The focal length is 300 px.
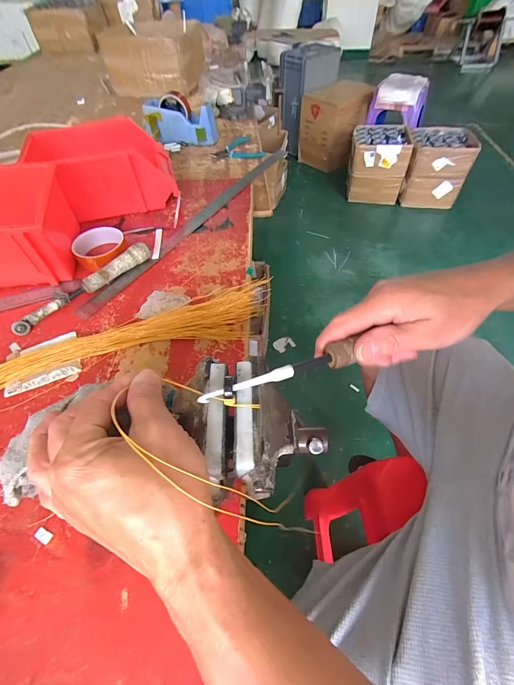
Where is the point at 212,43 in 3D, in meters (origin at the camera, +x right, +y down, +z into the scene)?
(-0.246, -1.663, 1.694)

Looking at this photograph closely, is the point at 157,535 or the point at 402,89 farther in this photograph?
the point at 402,89

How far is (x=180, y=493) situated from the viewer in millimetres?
156

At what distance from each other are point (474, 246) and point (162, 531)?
225.1 centimetres

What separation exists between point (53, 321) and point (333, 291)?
51.22 inches

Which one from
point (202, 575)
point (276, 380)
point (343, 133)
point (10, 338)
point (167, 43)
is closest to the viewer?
point (202, 575)

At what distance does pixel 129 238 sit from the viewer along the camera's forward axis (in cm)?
56.2

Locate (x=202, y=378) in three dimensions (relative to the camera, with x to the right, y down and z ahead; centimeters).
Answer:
(-4.2, 2.8, 23.4)

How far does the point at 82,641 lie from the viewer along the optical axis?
0.785 feet

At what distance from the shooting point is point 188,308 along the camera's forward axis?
42.2cm

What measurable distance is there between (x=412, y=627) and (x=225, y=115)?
1359 mm

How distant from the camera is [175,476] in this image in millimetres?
159

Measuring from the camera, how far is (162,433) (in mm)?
172

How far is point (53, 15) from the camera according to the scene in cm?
168.9

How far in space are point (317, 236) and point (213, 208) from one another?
1395 millimetres

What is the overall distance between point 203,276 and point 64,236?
26.0cm

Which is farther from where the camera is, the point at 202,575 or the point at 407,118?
the point at 407,118

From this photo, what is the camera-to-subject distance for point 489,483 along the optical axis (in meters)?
0.341

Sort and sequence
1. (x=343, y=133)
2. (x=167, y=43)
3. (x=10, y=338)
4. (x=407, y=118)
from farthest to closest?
(x=343, y=133) > (x=407, y=118) > (x=167, y=43) > (x=10, y=338)

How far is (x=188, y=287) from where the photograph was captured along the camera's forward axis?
1.570ft

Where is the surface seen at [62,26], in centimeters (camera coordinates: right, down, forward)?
(-111.1, -180.2, 173.7)

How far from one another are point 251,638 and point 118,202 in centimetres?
65.0

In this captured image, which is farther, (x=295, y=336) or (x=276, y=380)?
(x=295, y=336)
